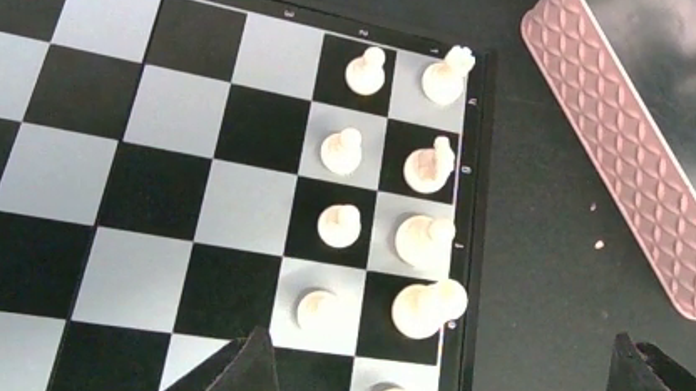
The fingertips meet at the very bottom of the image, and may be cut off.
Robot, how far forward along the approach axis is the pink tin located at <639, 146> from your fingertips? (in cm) About 17.7 cm.
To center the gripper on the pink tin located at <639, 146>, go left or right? Right.
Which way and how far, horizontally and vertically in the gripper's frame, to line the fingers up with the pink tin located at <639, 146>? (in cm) Right 8.0 cm / down 4.6 cm.
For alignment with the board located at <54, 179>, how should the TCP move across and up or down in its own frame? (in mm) Left 134 mm / down 34 mm.
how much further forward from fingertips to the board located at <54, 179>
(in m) About 0.123 m.
